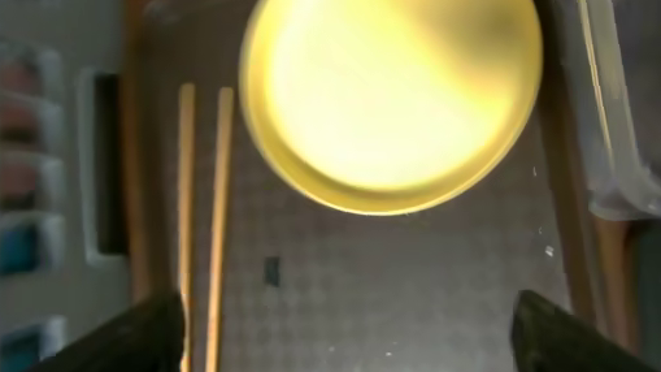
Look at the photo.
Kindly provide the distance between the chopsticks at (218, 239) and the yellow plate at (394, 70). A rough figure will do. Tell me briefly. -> 17 centimeters
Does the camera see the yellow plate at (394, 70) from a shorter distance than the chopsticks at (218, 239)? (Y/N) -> Y
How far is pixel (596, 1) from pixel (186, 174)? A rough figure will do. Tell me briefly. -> 28 centimeters or so.
